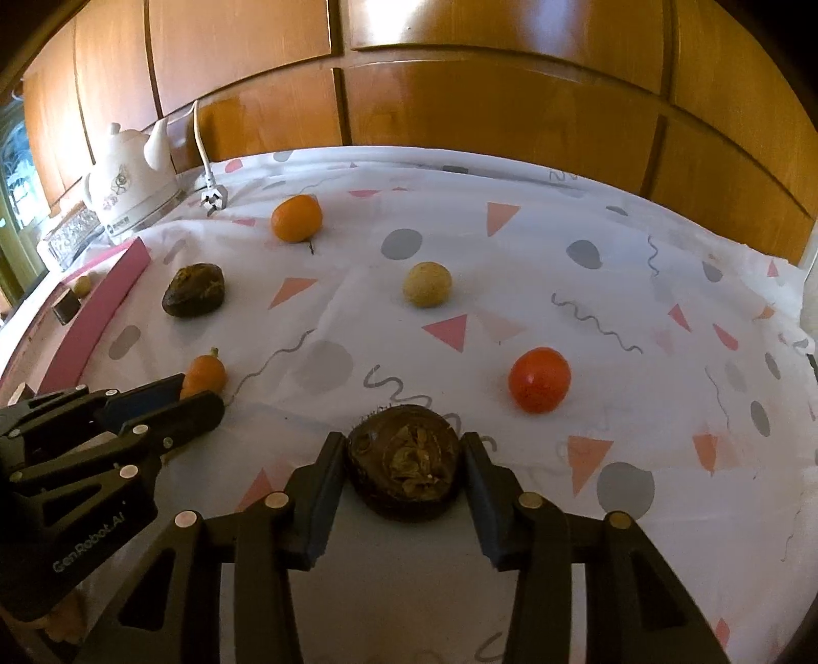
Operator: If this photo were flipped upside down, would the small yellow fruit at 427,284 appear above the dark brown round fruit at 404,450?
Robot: no
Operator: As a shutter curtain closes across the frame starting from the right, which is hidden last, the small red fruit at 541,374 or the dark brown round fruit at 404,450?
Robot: the dark brown round fruit
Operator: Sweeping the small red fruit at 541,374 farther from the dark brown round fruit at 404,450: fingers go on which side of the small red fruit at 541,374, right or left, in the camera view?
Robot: left
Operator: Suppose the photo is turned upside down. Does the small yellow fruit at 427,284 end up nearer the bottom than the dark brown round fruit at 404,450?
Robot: yes
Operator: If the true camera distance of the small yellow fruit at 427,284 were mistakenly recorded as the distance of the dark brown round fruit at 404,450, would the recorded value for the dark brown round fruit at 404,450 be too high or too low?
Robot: too high
